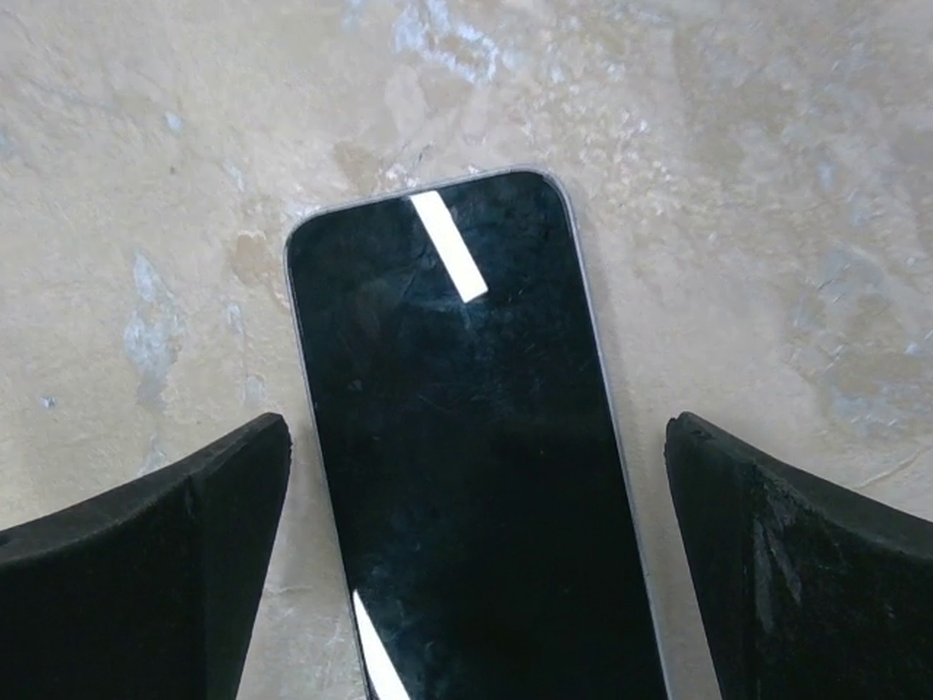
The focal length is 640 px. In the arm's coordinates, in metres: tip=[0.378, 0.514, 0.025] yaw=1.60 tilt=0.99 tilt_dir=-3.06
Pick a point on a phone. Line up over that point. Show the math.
Phone: pixel (452, 336)
Going straight down, the gripper lands at: (477, 424)
Error right in the image ≈ -0.005 m
Error up in the image ≈ 0.021 m
Image right, in the arm's axes = (cos(yaw), sin(yaw)) = (cos(1.60), sin(1.60)) = (-0.029, 1.000)
Image up, in the arm's axes = (-sin(yaw), cos(yaw)) = (-1.000, -0.029)
Move = error right * image right + error up * image up = -0.005 * (-0.029, 1.000) + 0.021 * (-1.000, -0.029) = (-0.021, -0.006) m
Target = tip + move = (0.378, 0.514) + (-0.021, -0.006) = (0.357, 0.508) m
Distance to move = sqrt((-0.021)^2 + (-0.006)^2) = 0.022 m
Lined up already (within 0.02 m)? 0.022 >= 0.02, so no
